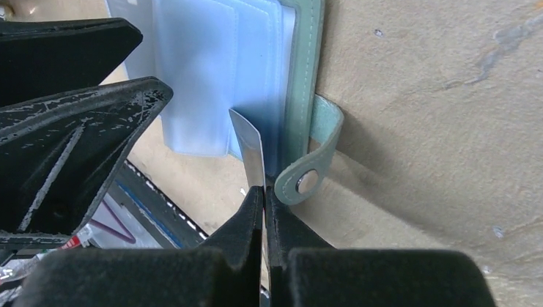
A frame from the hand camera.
> I need the actual distance from the surface at x=242, y=56 to the surface at x=228, y=206, not the on-screen one. In cm, please. No need to be exact. Leave out the unit.
13
> I need the actual distance from the surface at x=122, y=149 to the surface at x=259, y=150, not the on-screen one. In cm, please. No need to be exact. Leave out the unit.
6
> I need the actual distance from the surface at x=223, y=213 to the surface at x=448, y=193, not the on-screen one. In cm, please. No need to be exact. Leave out the unit.
17
> How far is the surface at x=228, y=206 from me, looking through this camera, in cm? No need to be exact. Leave out the unit.
24
> What's the camera's distance to the surface at x=6, y=96, in cm? No need to be exact. Leave out the unit.
14
> Nearer to camera: the surface at x=242, y=56, or the surface at x=223, y=213?
surface at x=242, y=56
> Give the depth of the surface at x=448, y=193 relative to the camera. In cm, please. No need to be exact. Leave out the unit.
11
> does the camera sit more than 13cm from the surface at x=259, y=150
yes
